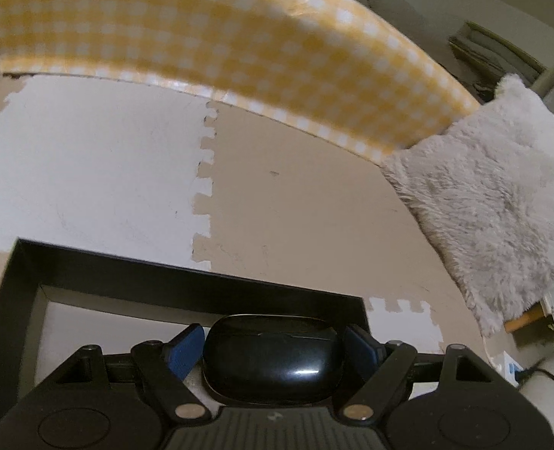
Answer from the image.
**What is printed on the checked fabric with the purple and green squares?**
The checks are actually yellow and white.

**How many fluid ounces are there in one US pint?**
There are 16 US fluid ounces in one US pint.

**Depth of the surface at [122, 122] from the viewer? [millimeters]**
It's 266mm away.

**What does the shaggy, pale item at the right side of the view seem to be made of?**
Fluffy faux fur or plush fabric

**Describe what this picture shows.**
A black gripper holds a glossy black rounded object over a dark-rimmed open box on beige and white interlocking mats, with yellow checked fabric and a fluffy pale item behind.

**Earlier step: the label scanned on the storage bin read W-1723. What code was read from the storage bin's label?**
W-1723

